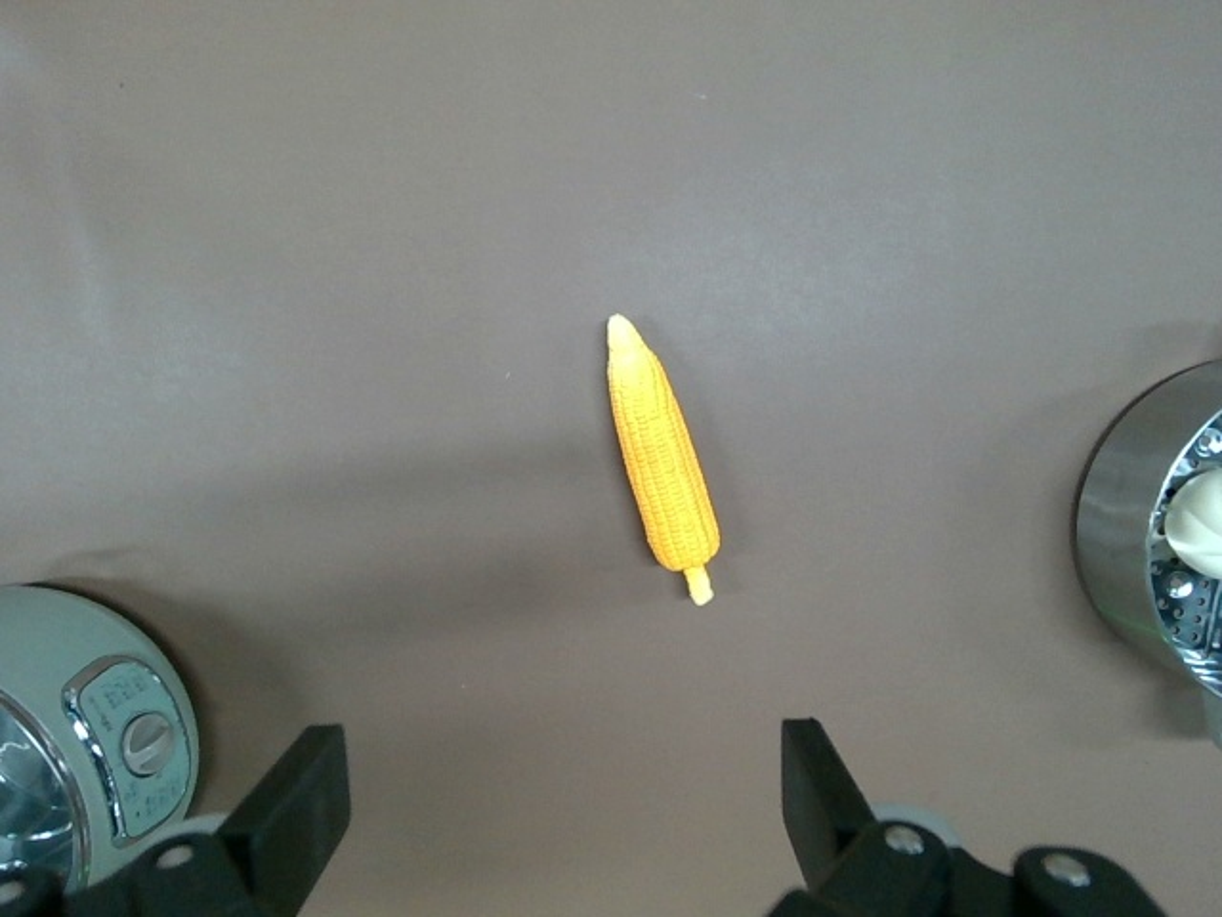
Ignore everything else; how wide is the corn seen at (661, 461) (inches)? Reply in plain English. From the image, the width of the corn seen at (661, 461) is estimated at 2.0 in.
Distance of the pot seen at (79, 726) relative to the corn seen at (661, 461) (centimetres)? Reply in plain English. The distance of the corn seen at (661, 461) from the pot seen at (79, 726) is about 40.4 cm.
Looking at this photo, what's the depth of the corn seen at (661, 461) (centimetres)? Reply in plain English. The depth of the corn seen at (661, 461) is 50.1 cm.
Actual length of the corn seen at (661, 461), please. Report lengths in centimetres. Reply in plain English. The longest visible dimension of the corn seen at (661, 461) is 21.4 cm.
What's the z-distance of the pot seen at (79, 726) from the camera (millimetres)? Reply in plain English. Relative to the camera, the pot seen at (79, 726) sits at a depth of 456 mm.
